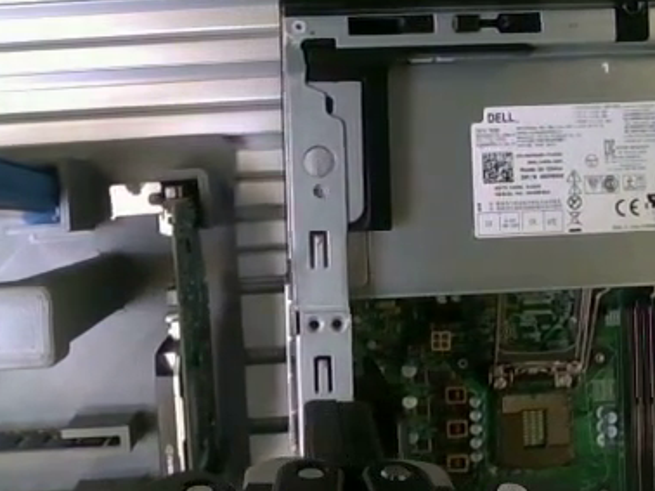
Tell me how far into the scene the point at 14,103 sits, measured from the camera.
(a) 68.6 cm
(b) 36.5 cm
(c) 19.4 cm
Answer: (b) 36.5 cm
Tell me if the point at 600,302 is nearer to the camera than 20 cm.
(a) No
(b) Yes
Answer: (a) No
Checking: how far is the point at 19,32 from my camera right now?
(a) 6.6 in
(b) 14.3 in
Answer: (b) 14.3 in
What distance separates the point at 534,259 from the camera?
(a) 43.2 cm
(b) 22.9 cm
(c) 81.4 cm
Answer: (b) 22.9 cm
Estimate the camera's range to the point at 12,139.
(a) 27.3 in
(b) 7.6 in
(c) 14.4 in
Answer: (c) 14.4 in
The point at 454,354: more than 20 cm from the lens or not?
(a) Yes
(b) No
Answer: (a) Yes
